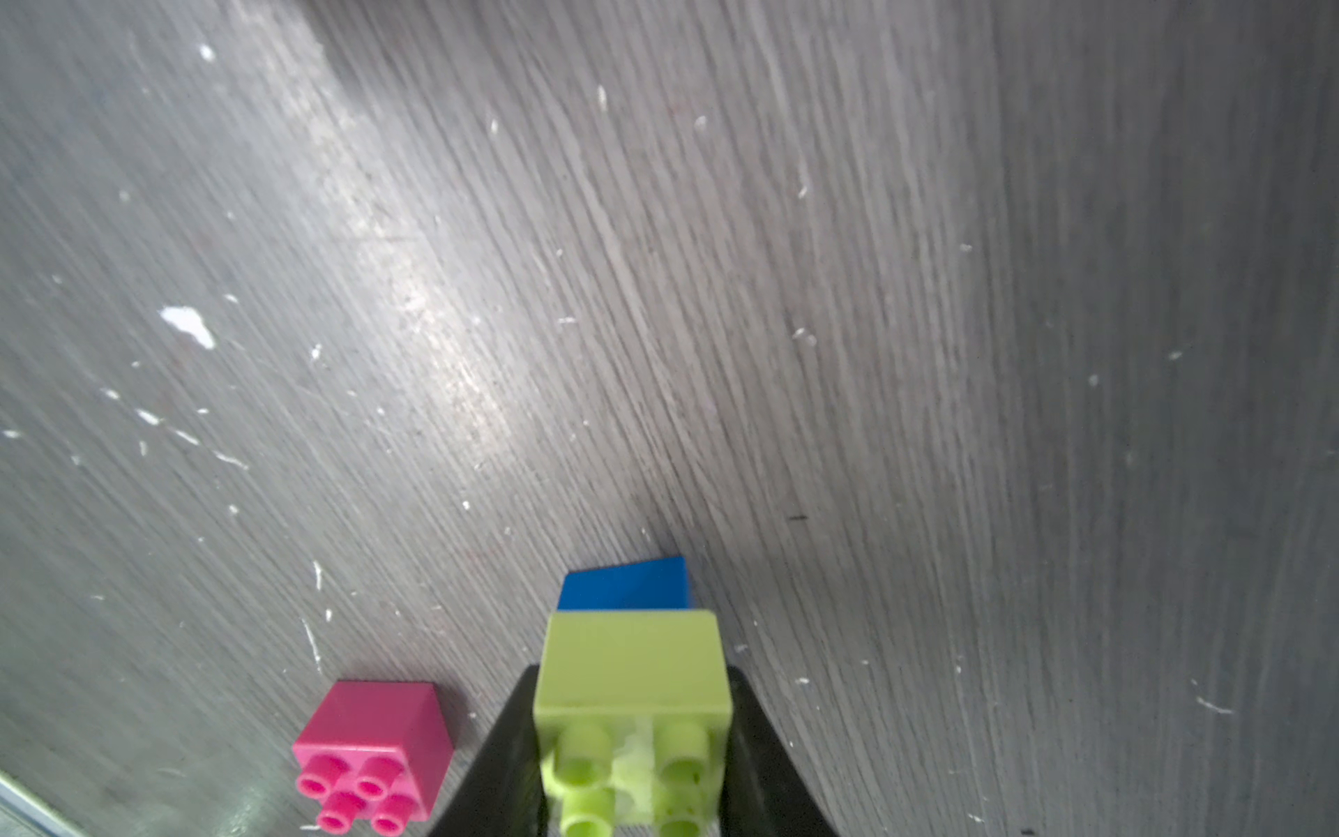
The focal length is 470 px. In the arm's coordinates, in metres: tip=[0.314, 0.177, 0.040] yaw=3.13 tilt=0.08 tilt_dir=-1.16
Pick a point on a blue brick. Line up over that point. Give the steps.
Blue brick: pixel (648, 585)
Going straight down, the gripper lands at: (648, 690)
Offset right in the picture ~ 0.000 m
Offset up in the picture ~ 0.005 m
Picture right, in the arm's axes = (cos(yaw), sin(yaw)) = (cos(3.13), sin(3.13)) = (-1.000, 0.012)
Picture up, in the arm's axes = (-sin(yaw), cos(yaw)) = (-0.012, -1.000)
Move = offset right * picture right + offset up * picture up = 0.000 * (-1.000, 0.012) + 0.005 * (-0.012, -1.000) = (0.000, -0.005) m
New position = tip + move = (0.314, 0.177) + (0.000, -0.005) = (0.314, 0.172) m
Length of the move = sqrt(0.000**2 + (-0.005)**2) = 0.005 m
Lined up before the move (within 0.02 m)? 0.005 < 0.02, so yes
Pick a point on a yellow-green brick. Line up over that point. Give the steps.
Yellow-green brick: pixel (634, 690)
Going straight down, the gripper lands at: (648, 690)
Offset right in the picture ~ -0.001 m
Offset up in the picture ~ 0.013 m
Picture right, in the arm's axes = (cos(yaw), sin(yaw)) = (cos(3.13), sin(3.13)) = (-1.000, 0.012)
Picture up, in the arm's axes = (-sin(yaw), cos(yaw)) = (-0.012, -1.000)
Move = offset right * picture right + offset up * picture up = -0.001 * (-1.000, 0.012) + 0.013 * (-0.012, -1.000) = (0.001, -0.013) m
New position = tip + move = (0.314, 0.177) + (0.001, -0.013) = (0.315, 0.164) m
Length of the move = sqrt(0.001**2 + (-0.013)**2) = 0.013 m
Lined up before the move (within 0.02 m)? 0.013 < 0.02, so yes
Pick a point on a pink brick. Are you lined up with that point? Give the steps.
Pink brick: pixel (374, 748)
Going straight down, the gripper lands at: (648, 690)
Offset right in the picture ~ -0.074 m
Offset up in the picture ~ -0.043 m
Picture right, in the arm's axes = (cos(yaw), sin(yaw)) = (cos(3.13), sin(3.13)) = (-1.000, 0.012)
Picture up, in the arm's axes = (-sin(yaw), cos(yaw)) = (-0.012, -1.000)
Move = offset right * picture right + offset up * picture up = -0.074 * (-1.000, 0.012) + (-0.043) * (-0.012, -1.000) = (0.075, 0.042) m
New position = tip + move = (0.314, 0.177) + (0.075, 0.042) = (0.389, 0.219) m
Length of the move = sqrt(0.075**2 + 0.042**2) = 0.086 m
Lined up (within 0.02 m)? 0.086 >= 0.02, so no
